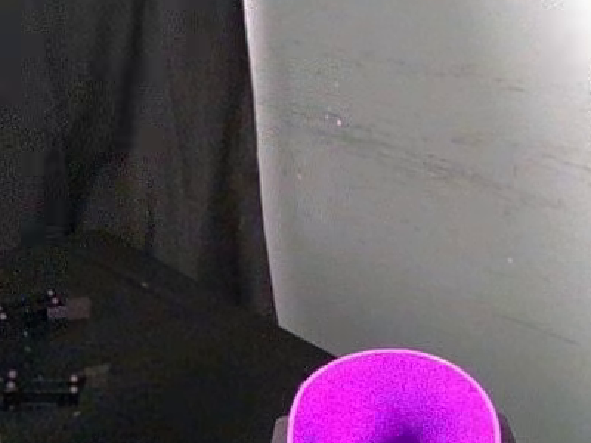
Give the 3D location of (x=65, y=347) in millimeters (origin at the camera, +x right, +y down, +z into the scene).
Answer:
(-255, 142, 675)

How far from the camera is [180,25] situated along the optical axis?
3.057ft

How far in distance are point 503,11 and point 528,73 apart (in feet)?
0.270

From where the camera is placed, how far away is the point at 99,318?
0.727m

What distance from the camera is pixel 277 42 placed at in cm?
97.6

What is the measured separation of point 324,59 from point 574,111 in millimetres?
400

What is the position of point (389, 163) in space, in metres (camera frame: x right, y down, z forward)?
(0.144, -0.089, 0.880)

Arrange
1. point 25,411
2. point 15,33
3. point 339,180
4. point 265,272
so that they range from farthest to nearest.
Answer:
point 265,272, point 339,180, point 15,33, point 25,411

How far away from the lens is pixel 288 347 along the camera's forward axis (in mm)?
663

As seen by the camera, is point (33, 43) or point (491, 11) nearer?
point (491, 11)

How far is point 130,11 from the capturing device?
2.964 ft

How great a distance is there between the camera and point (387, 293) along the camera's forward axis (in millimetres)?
958

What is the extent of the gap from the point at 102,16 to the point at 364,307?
619 mm

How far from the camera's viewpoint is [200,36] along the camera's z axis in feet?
3.083

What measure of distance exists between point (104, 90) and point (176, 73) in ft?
0.376

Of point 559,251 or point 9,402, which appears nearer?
point 9,402

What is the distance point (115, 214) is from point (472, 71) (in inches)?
24.31

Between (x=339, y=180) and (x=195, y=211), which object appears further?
(x=195, y=211)

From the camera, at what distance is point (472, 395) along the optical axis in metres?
0.146

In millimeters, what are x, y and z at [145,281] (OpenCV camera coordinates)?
(-201, 81, 808)

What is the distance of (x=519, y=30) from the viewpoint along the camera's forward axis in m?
0.686

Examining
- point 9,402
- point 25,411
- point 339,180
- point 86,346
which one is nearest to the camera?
point 9,402

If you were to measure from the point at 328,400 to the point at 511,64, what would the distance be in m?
0.653
